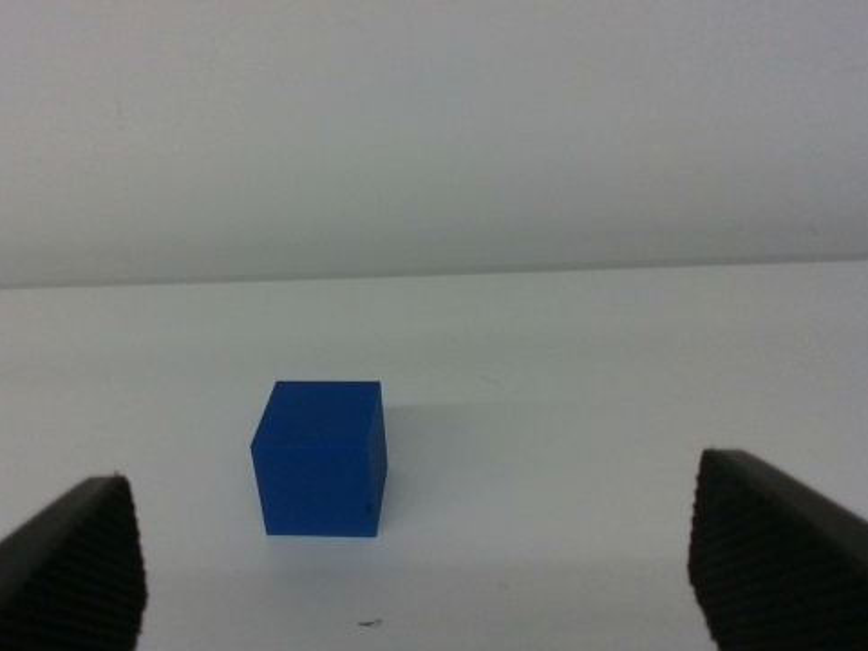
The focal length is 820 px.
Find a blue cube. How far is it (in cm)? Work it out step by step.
Pixel: (320, 458)
Edges: (319, 382), (319, 536)
Apparent span = 536 - 382 = 154 px
True span ≈ 6.8 cm
Depth = focal length * true span / apparent span = 820 * 6.8 / 154 = 36.2 cm
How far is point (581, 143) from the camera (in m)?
0.606
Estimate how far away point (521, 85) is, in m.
0.585
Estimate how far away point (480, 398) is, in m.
0.450
